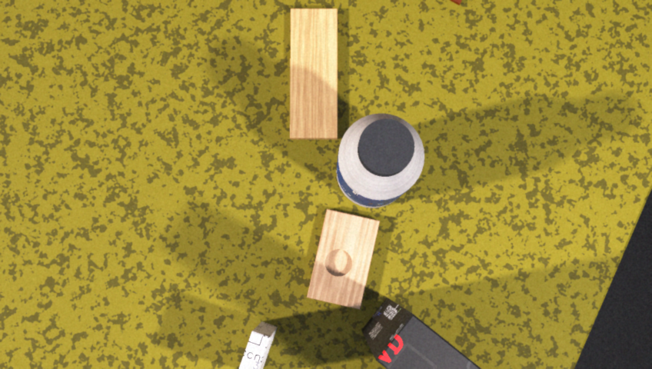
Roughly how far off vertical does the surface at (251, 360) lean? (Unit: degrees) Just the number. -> 90
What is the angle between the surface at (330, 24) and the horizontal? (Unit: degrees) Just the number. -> 0
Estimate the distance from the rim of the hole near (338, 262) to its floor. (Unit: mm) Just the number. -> 5
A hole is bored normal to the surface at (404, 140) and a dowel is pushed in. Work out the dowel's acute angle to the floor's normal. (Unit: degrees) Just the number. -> 0
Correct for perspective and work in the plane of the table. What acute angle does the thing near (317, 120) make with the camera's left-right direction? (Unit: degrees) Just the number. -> 90
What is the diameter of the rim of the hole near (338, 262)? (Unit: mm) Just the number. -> 18
